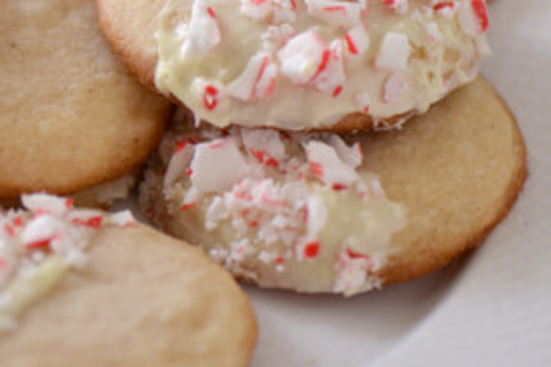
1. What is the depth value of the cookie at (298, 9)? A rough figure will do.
277 mm.
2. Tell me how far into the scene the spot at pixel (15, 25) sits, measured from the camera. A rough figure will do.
289 mm.
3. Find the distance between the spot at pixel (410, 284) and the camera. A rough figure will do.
276 mm.
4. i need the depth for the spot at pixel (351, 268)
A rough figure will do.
267 mm.
